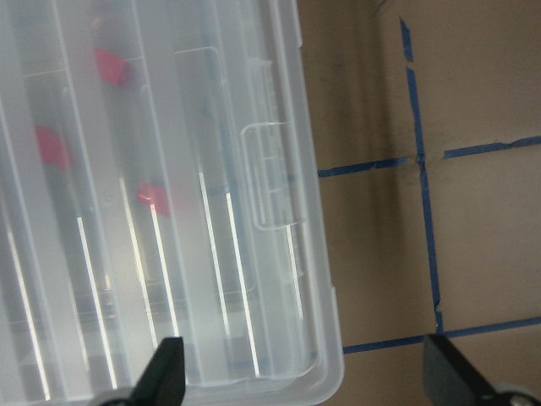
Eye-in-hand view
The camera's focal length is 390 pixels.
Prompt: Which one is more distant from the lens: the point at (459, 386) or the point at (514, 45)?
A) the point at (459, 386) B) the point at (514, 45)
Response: B

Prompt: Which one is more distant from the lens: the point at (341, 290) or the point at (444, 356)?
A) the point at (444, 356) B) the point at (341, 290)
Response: B

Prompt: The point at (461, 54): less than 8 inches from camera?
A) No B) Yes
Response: A

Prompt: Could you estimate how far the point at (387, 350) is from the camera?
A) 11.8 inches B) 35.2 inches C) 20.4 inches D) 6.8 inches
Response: C

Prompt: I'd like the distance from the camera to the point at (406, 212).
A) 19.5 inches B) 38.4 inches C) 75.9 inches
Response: A

